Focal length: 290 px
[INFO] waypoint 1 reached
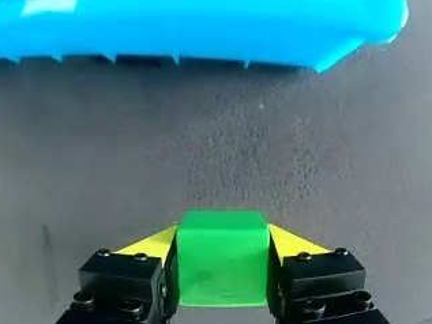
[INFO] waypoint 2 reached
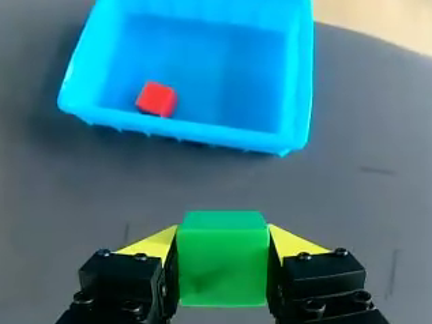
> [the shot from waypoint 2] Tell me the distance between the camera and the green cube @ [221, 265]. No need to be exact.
From the lens, the green cube @ [221, 265] is about 4 in away.
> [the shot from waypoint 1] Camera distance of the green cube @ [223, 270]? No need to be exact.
The green cube @ [223, 270] has a depth from the camera of 4 in.
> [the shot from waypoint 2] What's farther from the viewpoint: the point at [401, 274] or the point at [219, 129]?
Checking the point at [401, 274] against the point at [219, 129], the farther from the camera turns out to be the point at [401, 274].
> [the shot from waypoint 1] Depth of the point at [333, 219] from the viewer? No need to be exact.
The image puts the point at [333, 219] at a depth of 6 in.
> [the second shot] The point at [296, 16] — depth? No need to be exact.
The point at [296, 16] lies at roughly 11 in from the camera.
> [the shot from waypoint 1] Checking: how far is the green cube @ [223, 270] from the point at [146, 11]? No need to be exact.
The Euclidean distance from the green cube @ [223, 270] to the point at [146, 11] measures 3 in.
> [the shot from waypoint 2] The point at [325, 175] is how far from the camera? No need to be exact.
The distance between the camera and the point at [325, 175] comes out to 12 in.
